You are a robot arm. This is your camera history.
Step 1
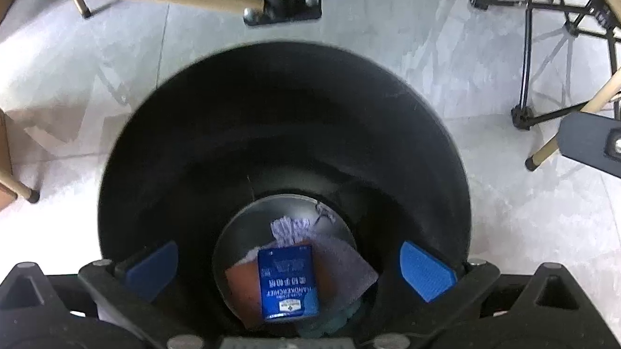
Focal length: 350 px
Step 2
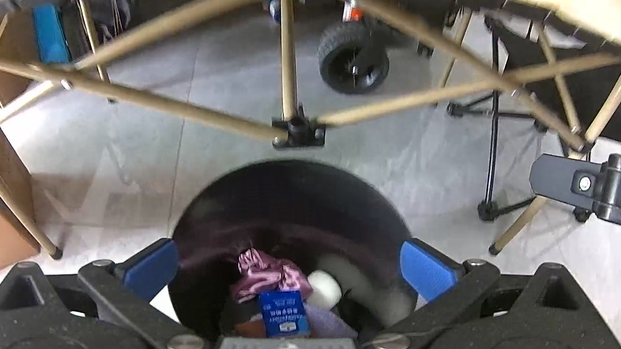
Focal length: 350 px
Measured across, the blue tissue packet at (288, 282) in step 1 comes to 2.2 inches.
